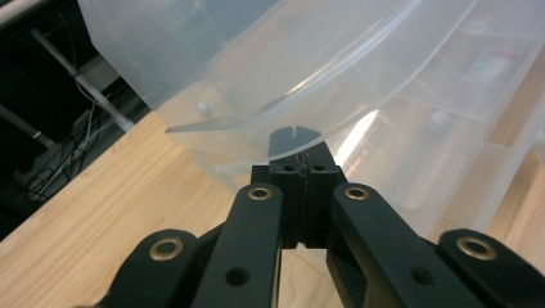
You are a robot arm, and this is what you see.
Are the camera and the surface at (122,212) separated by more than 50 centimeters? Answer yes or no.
No.
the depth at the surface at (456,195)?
About 23.4 centimeters.
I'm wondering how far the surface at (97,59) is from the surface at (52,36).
About 24.5 centimeters.
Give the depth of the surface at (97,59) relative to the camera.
About 142.3 centimeters.
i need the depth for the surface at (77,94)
About 168.1 centimeters.
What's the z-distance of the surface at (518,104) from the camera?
About 26.8 centimeters.
